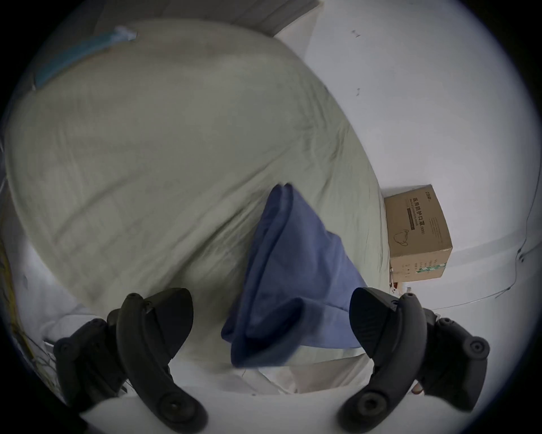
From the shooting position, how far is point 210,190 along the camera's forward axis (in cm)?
11.7

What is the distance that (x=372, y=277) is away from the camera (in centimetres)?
42.7

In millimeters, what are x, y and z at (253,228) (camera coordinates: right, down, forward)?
(-15, 10, 140)

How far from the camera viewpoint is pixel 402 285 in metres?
1.302

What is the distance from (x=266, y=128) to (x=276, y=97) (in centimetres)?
11.1

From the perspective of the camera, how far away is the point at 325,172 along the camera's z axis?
0.290 metres

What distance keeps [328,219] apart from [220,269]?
0.653 ft

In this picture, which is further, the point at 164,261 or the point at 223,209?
the point at 223,209

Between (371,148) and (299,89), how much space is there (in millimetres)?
897

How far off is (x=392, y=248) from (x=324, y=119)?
1008 millimetres

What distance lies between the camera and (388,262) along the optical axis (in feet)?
2.643

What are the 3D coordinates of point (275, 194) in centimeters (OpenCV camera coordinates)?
(0.5, -2.4, 16.5)

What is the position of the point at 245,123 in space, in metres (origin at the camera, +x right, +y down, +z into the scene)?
(-0.030, -0.108, 0.164)

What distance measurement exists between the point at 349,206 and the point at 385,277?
601 millimetres

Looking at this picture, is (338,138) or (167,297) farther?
(338,138)

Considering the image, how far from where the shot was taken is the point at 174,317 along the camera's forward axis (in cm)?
6.1

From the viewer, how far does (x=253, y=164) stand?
158 millimetres

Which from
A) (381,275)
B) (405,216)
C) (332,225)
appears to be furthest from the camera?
(405,216)

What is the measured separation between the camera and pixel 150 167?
0.280 ft

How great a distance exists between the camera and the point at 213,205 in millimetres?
116

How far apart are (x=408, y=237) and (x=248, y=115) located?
1.246m

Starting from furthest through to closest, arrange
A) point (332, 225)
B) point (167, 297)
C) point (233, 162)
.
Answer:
point (332, 225)
point (233, 162)
point (167, 297)

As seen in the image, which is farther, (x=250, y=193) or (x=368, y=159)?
(x=368, y=159)
